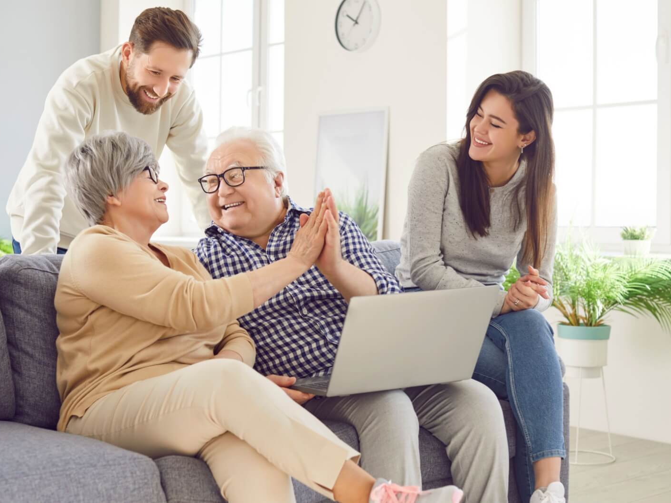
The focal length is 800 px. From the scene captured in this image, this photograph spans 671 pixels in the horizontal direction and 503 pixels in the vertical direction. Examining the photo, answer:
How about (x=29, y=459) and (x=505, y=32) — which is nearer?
(x=29, y=459)

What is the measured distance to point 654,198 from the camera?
378 cm

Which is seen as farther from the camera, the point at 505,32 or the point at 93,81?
the point at 505,32

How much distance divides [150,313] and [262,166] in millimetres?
679

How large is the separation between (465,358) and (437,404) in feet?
0.57

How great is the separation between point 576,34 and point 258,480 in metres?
3.27

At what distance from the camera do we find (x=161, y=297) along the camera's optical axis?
5.48 ft

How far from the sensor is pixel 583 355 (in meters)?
3.31

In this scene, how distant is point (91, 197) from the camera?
6.03 feet

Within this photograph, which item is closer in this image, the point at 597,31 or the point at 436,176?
the point at 436,176

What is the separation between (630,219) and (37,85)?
402 cm

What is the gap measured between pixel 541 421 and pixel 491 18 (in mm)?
2629

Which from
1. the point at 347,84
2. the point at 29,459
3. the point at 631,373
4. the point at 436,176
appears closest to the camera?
the point at 29,459

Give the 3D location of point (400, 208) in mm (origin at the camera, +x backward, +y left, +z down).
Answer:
(-4254, -347, -232)

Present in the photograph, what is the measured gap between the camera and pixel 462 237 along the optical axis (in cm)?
240

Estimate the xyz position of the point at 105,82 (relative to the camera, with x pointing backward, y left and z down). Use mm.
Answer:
(-2622, 764, -561)

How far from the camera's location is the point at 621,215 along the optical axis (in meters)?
3.89

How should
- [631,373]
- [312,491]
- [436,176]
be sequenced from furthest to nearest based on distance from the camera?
[631,373] → [436,176] → [312,491]

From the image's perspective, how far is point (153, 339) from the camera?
1758mm

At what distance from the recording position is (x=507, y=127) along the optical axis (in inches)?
94.5

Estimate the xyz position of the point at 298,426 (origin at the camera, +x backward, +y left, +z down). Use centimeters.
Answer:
(-151, 7, 33)

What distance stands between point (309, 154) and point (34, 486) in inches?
136

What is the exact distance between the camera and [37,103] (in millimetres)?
5545
